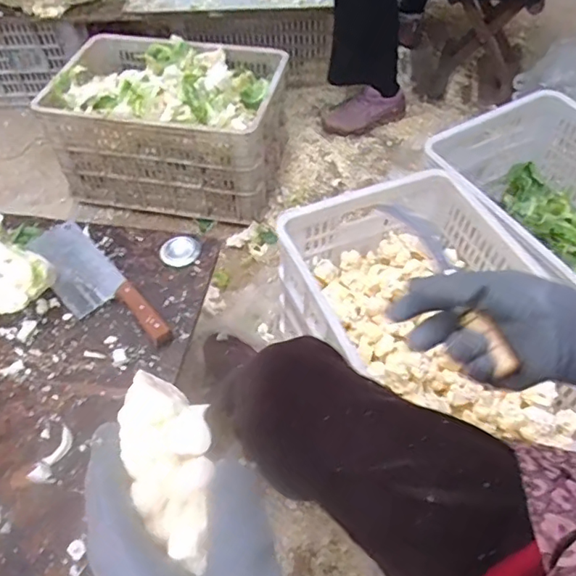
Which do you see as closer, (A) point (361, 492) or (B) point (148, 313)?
(A) point (361, 492)

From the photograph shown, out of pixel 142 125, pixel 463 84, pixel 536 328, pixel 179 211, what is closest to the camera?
pixel 536 328

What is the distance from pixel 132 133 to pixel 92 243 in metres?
0.413

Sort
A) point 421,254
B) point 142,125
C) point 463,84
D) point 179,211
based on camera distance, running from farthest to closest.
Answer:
point 463,84, point 179,211, point 142,125, point 421,254

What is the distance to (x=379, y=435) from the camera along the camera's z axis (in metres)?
0.473

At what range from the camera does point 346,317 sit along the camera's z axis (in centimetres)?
94.4

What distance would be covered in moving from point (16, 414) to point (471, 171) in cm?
111.5

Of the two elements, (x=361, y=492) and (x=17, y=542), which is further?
(x=17, y=542)

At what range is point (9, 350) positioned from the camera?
0.787 metres

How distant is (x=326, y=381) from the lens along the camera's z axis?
0.498 meters

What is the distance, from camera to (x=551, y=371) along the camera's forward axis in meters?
0.404

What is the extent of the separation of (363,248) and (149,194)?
0.590 meters

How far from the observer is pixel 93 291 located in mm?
841

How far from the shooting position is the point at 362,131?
160.1cm

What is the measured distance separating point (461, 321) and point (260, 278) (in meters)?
0.847

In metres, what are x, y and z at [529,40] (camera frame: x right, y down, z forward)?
(0.879, -0.900, 1.976)

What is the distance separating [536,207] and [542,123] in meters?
0.182

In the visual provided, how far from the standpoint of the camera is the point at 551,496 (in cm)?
43.0

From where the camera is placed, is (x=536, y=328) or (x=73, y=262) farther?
(x=73, y=262)

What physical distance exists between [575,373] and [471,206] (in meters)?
0.612

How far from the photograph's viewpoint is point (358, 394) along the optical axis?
503mm

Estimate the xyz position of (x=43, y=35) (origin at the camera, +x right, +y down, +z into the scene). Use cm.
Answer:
(-71.0, -73.1, 157.3)

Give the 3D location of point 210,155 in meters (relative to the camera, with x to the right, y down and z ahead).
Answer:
(-0.173, -0.296, 1.212)
